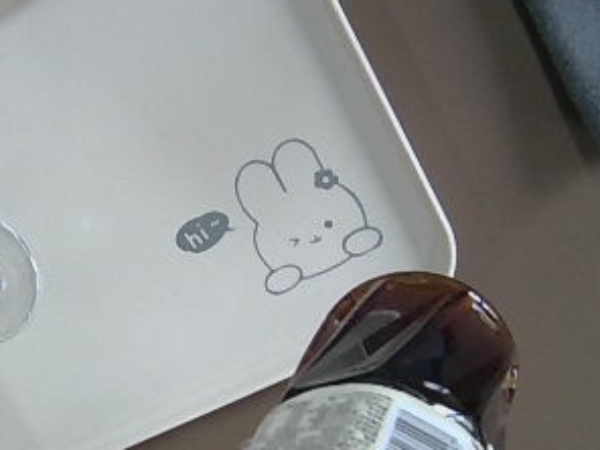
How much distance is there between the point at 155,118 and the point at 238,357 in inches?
4.84

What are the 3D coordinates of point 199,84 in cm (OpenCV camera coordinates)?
(-4.6, -6.4, 43.3)

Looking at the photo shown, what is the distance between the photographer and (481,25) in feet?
1.366

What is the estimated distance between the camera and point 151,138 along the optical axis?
1.446ft

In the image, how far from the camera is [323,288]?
448 mm

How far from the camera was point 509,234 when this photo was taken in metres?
0.435

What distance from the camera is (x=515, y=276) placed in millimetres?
439

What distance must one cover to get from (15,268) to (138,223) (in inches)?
2.78

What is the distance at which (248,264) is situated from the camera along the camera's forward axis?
450mm

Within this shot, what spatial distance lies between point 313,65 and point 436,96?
0.055 meters

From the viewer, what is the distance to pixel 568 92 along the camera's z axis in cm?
41.8

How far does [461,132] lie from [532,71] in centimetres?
3.7

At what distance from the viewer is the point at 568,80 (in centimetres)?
40.3

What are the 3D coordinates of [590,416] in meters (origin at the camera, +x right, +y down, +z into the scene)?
(0.134, 0.089, 0.450)

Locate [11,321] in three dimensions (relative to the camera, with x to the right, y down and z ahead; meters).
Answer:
(-0.149, 0.049, 0.471)

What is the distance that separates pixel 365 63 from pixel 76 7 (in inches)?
5.26

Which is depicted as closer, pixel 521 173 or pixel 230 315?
pixel 521 173

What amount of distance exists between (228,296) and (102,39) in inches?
5.27

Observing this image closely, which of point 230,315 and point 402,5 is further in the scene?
point 230,315

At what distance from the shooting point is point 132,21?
429 mm
